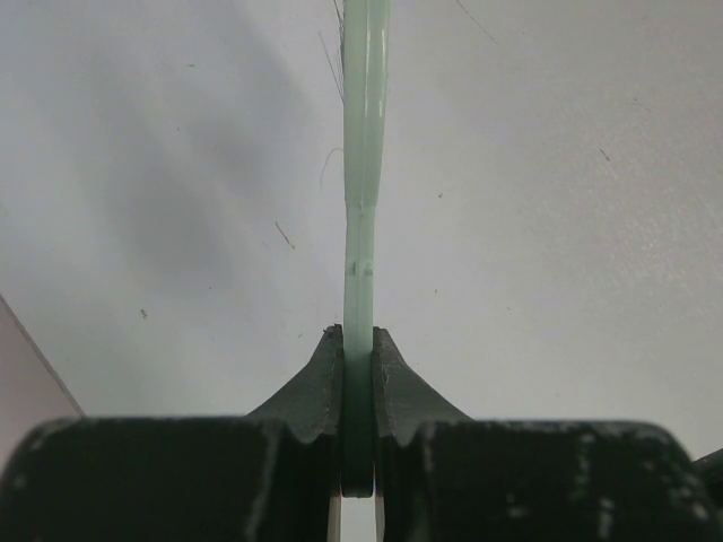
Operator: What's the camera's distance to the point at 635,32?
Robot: Its depth is about 29.1 centimeters.
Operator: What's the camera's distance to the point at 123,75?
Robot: Its depth is about 33.5 centimeters.
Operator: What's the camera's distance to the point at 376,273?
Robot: Its depth is about 33.8 centimeters.
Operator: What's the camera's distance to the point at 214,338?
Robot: Its depth is about 36.2 centimeters.
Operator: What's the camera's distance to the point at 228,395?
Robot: Its depth is about 36.8 centimeters.
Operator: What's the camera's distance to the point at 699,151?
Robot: Its depth is about 29.8 centimeters.
